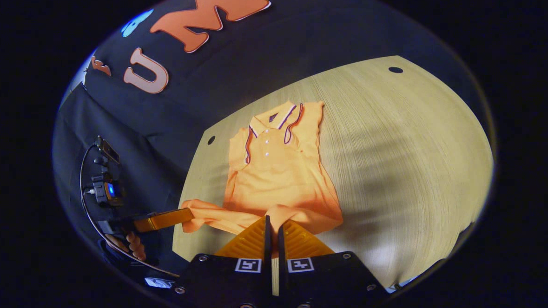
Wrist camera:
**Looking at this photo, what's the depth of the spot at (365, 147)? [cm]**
Depth: 24.7 cm.

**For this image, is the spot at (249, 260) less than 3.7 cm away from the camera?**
No

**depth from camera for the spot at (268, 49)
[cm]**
About 39.7 cm from the camera.

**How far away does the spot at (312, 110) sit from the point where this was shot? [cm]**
It's 36.6 cm away.

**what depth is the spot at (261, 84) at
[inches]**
Approximately 21.7 in.

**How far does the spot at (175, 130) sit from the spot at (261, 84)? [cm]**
They're about 56.0 cm apart.

